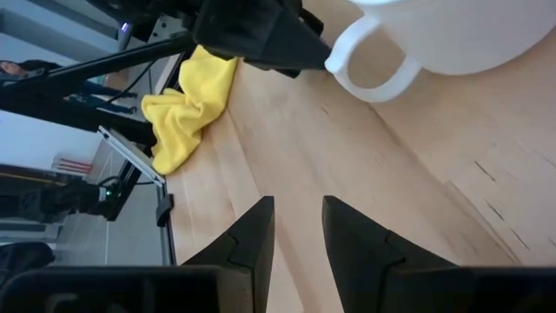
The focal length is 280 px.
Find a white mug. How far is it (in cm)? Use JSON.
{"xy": [458, 37], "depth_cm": 13.2}
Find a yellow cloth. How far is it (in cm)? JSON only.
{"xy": [178, 112], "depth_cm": 38.7}
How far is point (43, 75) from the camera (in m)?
0.421
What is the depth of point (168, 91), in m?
0.474
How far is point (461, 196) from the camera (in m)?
0.159
